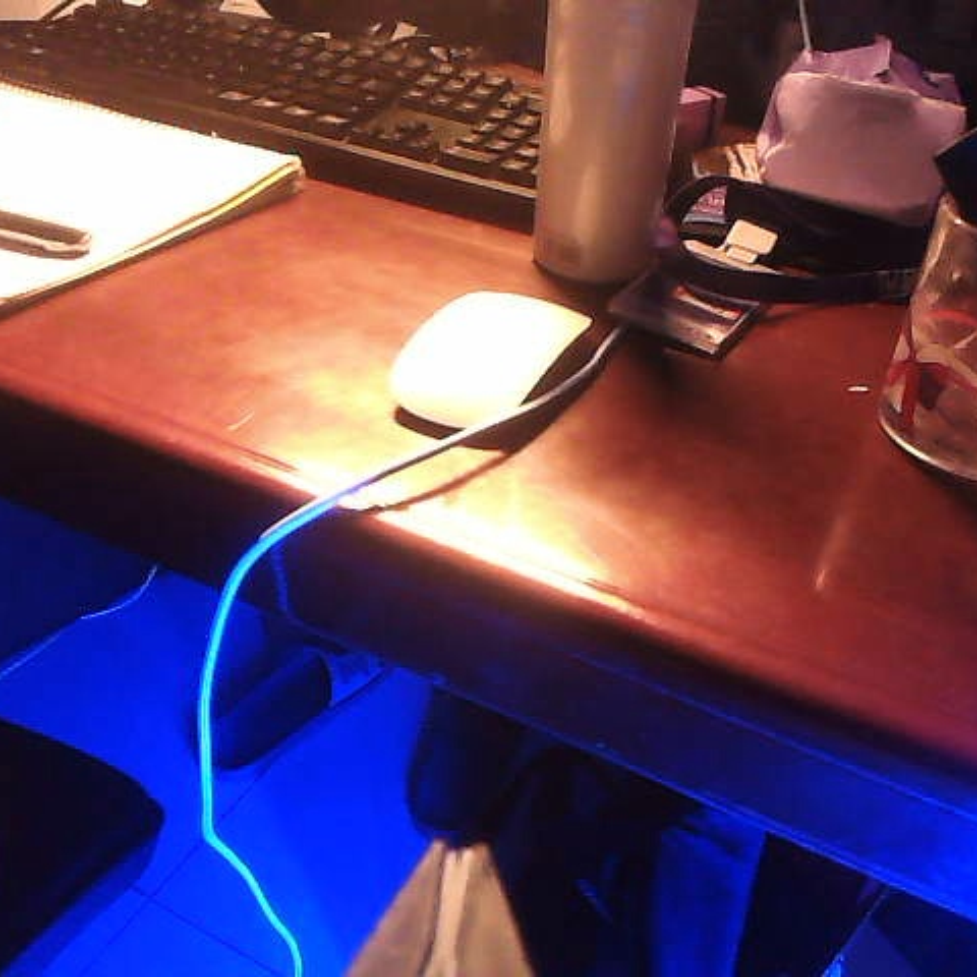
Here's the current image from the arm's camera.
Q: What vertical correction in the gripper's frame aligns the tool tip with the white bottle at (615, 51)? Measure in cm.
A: 5cm up
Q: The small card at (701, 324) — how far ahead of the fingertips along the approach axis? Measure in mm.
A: 358mm
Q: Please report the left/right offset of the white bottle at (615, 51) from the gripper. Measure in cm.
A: 4cm to the right
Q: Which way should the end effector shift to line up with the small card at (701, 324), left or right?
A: Right
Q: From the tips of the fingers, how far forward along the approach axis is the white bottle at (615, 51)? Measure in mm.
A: 390mm
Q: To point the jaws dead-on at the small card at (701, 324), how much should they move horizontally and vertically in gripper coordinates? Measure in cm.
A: 8cm to the right, 6cm down
